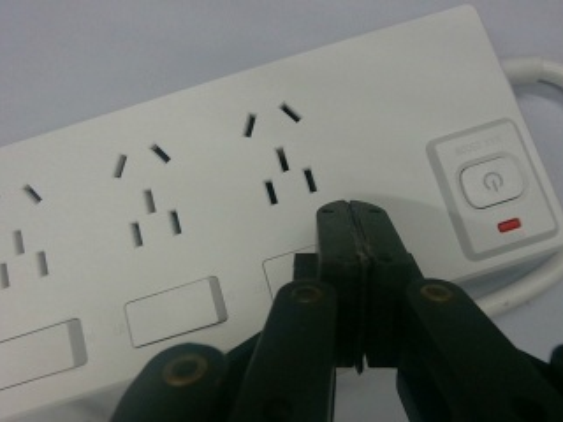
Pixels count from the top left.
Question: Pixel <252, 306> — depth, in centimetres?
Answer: 11.5 centimetres

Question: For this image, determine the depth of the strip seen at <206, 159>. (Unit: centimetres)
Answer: 12.4 centimetres

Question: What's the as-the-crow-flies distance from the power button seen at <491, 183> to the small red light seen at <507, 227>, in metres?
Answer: 0.014 metres

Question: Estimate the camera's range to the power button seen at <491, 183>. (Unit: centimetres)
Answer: 10.8 centimetres

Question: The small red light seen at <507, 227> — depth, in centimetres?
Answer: 10.6 centimetres

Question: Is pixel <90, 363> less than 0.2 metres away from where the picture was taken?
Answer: yes

